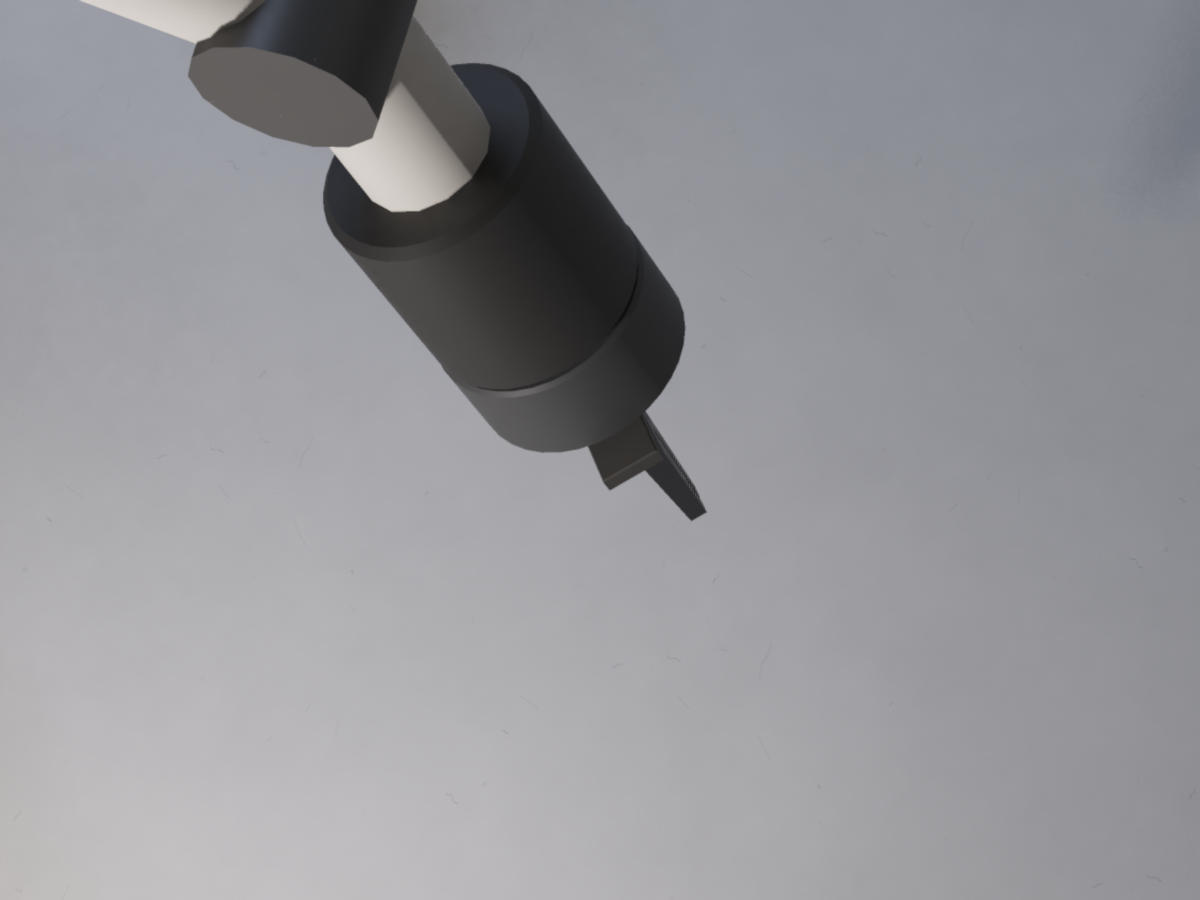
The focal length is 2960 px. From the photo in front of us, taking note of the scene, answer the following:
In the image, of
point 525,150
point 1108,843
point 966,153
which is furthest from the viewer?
point 966,153

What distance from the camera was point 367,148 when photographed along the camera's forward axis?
85.8 cm

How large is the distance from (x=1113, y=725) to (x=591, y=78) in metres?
0.361

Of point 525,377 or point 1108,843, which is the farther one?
point 1108,843

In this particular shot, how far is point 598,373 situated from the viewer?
3.046ft

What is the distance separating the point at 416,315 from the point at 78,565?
36.4 centimetres

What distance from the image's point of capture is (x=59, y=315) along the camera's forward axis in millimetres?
1259

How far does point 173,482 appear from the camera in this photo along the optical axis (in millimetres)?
1233

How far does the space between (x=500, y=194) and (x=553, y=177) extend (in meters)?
0.022

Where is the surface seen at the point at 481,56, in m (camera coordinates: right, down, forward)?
(-0.052, -0.173, 1.303)

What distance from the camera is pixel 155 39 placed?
1.305 meters

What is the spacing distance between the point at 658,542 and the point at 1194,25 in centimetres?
33.9

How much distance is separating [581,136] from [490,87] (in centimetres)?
39.5

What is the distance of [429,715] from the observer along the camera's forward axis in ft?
3.934

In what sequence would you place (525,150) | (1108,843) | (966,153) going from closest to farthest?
(525,150), (1108,843), (966,153)

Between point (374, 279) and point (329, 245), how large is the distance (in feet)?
1.236

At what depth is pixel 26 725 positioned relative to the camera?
47.12 inches

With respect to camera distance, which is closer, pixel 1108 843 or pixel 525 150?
pixel 525 150

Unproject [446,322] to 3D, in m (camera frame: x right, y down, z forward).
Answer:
(-0.047, -0.039, 0.902)

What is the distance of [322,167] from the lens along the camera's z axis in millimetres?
1284

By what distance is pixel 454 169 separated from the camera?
87.3cm

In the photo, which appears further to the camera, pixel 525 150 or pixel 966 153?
pixel 966 153

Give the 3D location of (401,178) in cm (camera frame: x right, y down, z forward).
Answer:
(-5.8, -8.0, 86.9)
